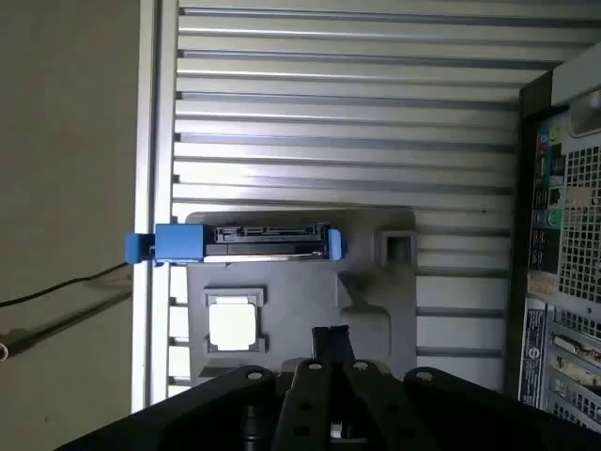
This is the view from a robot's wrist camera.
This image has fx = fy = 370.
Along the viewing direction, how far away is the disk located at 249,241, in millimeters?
roughly 205 mm
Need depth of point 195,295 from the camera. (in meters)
roughly 0.350 m
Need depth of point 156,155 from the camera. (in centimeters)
roughly 36.1 cm
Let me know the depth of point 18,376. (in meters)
roughly 1.173 m
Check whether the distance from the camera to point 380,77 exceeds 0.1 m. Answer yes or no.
yes
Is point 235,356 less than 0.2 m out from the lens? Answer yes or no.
no
